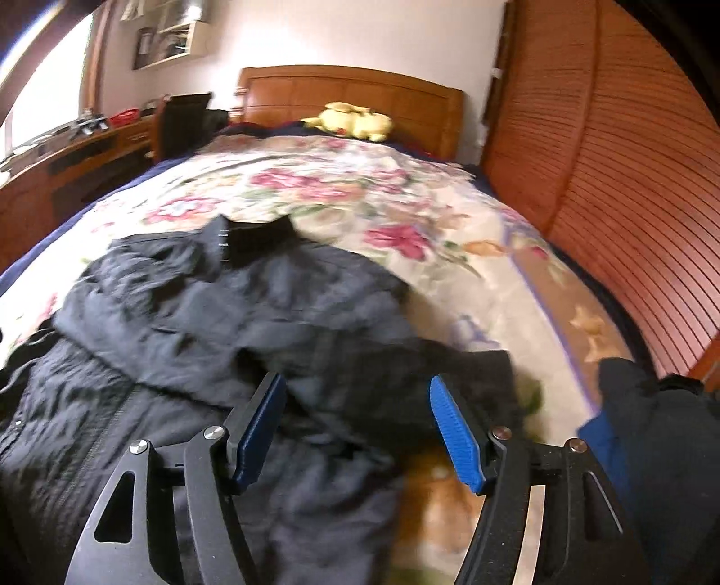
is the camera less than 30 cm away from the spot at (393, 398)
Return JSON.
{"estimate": true}
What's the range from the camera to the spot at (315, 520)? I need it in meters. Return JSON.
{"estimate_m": 0.138}
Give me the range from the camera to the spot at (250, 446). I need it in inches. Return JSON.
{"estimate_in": 2.7}
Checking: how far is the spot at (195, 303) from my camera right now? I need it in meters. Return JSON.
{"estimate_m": 0.271}
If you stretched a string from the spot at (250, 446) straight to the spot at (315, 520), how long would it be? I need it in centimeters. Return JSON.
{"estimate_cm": 11.9}
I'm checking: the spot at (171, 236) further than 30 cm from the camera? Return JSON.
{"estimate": true}
